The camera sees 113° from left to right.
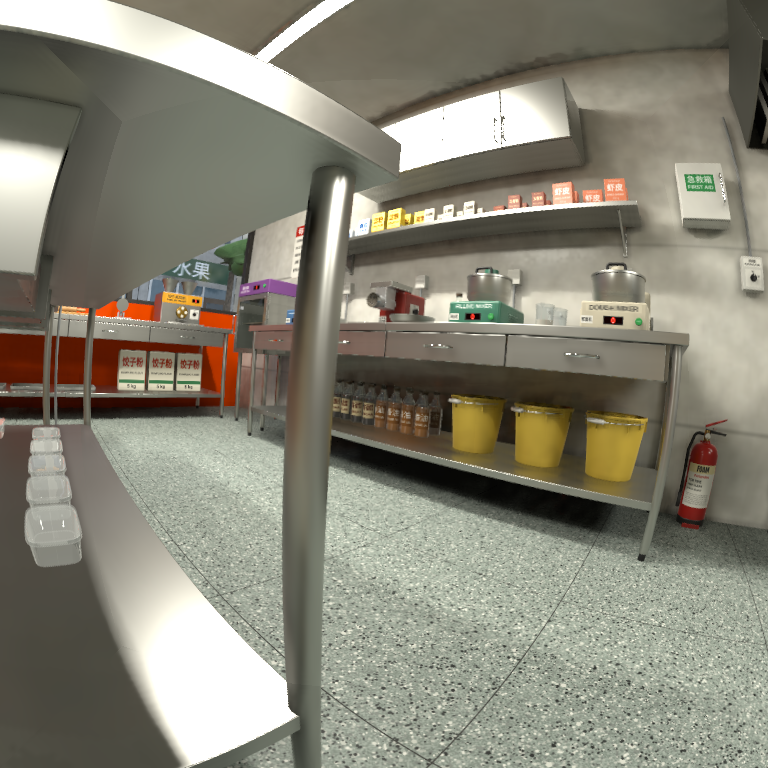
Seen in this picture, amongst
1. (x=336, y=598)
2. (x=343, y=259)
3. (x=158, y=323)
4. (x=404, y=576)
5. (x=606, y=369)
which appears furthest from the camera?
(x=158, y=323)

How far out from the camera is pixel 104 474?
911 millimetres

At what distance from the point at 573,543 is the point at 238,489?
4.607ft

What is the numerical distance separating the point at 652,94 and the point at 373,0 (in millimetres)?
1726

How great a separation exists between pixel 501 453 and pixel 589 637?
3.770ft

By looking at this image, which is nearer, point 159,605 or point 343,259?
point 343,259

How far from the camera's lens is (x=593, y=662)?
0.610 m

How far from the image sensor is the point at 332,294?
0.944ft

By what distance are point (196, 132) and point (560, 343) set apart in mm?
1326

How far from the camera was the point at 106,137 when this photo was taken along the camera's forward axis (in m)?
0.199

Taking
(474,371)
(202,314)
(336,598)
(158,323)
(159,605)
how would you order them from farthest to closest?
(202,314) > (158,323) > (474,371) > (336,598) > (159,605)

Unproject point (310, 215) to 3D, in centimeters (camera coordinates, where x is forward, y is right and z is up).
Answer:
(28.3, -5.8, 13.3)

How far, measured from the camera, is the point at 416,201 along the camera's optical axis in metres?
2.571

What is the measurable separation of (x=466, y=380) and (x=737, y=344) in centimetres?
157.0

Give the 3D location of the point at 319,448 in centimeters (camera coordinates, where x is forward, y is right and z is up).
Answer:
(29.3, -5.0, -5.0)

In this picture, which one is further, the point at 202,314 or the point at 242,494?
the point at 202,314

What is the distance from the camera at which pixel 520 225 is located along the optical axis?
1.968 metres

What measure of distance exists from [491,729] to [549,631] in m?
0.358

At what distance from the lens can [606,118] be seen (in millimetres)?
1650

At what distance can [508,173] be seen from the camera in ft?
6.813

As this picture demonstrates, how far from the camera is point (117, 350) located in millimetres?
3048

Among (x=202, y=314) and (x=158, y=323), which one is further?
(x=202, y=314)

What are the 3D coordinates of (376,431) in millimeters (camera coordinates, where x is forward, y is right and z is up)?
(2174, -42, -268)
